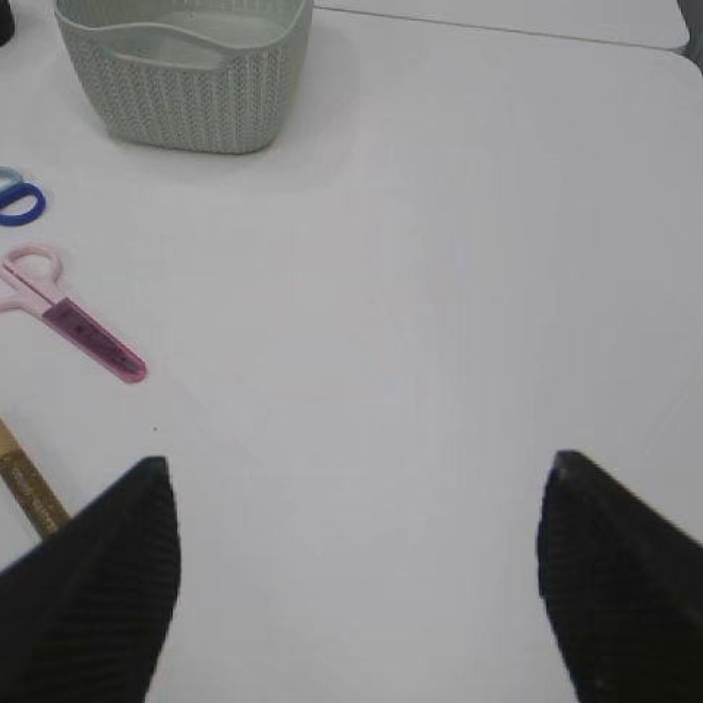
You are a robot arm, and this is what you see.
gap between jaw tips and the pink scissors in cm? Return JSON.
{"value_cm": 35}

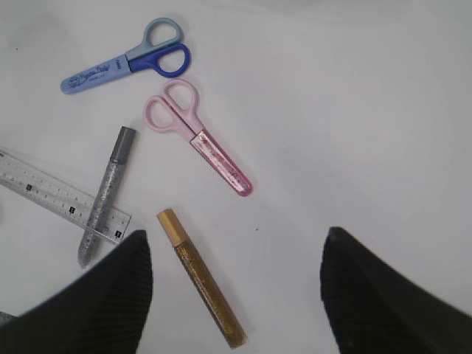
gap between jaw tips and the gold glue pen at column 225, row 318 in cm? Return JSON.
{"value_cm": 21}

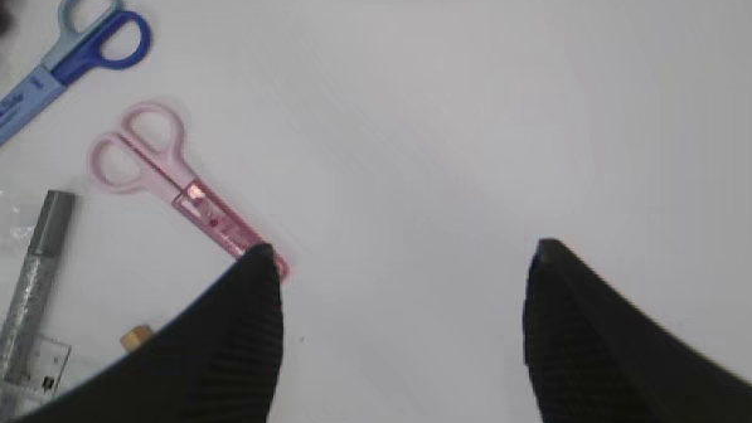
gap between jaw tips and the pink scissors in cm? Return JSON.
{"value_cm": 24}

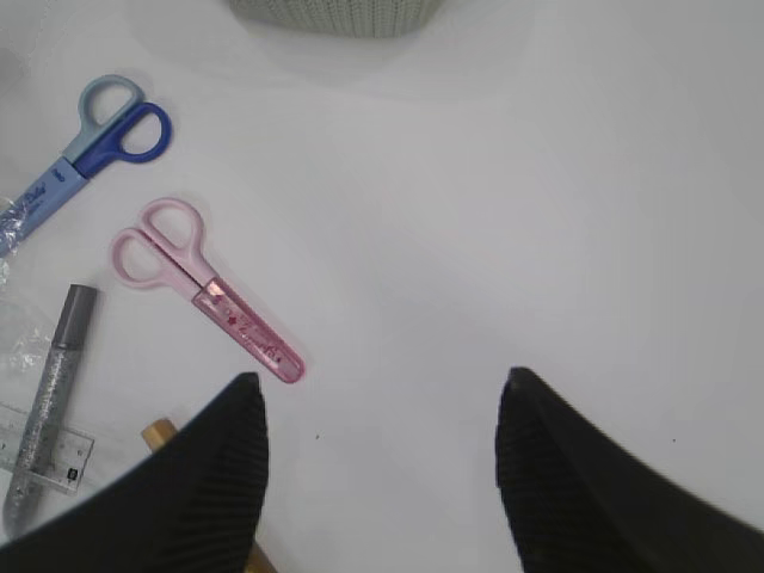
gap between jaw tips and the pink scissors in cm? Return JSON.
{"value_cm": 22}

